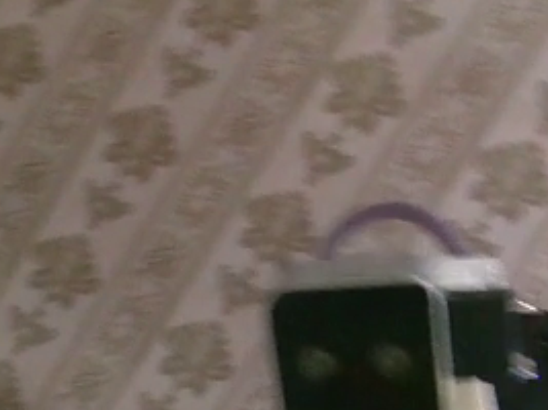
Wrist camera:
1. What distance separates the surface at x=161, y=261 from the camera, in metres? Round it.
0.70
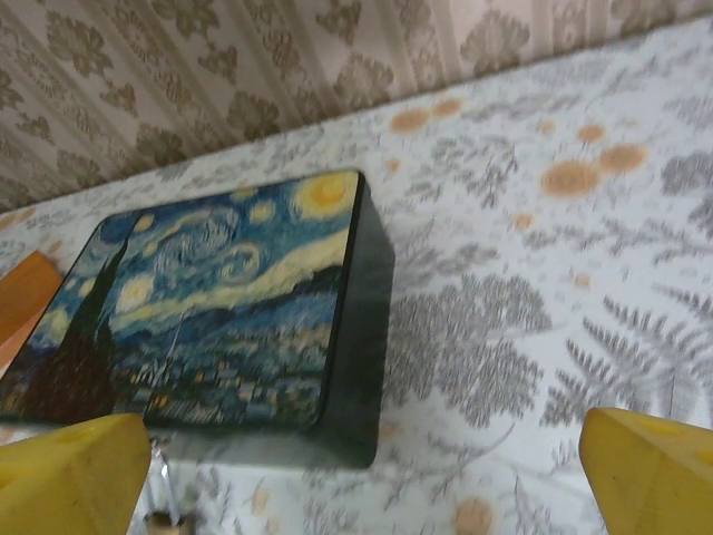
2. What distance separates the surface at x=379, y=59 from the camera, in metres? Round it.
0.46
